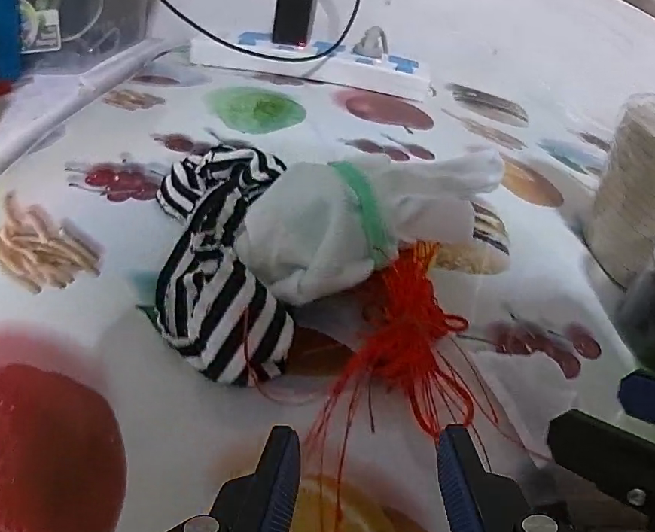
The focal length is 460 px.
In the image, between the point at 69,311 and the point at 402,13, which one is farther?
the point at 402,13

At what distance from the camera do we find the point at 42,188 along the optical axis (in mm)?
234

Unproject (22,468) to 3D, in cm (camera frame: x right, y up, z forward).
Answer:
(-10.8, -6.5, 12.4)

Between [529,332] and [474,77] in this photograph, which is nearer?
[529,332]

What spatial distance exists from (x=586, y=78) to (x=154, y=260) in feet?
1.903

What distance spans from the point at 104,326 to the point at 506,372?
177 millimetres

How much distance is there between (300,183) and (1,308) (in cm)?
14.2

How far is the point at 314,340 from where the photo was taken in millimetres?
194

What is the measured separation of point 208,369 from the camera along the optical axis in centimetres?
16.5

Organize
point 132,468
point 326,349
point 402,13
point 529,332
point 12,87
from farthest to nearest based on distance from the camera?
point 402,13, point 12,87, point 529,332, point 326,349, point 132,468

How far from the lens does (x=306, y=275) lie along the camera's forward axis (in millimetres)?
170

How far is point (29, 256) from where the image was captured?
0.192m

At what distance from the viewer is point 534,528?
0.224 feet

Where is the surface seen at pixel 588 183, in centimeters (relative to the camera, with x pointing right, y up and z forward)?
(24.6, 8.5, 38.9)

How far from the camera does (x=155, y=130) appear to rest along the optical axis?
309 millimetres

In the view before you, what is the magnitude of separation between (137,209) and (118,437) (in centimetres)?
13.2

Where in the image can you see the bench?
(13, 350)

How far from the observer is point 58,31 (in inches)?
15.45
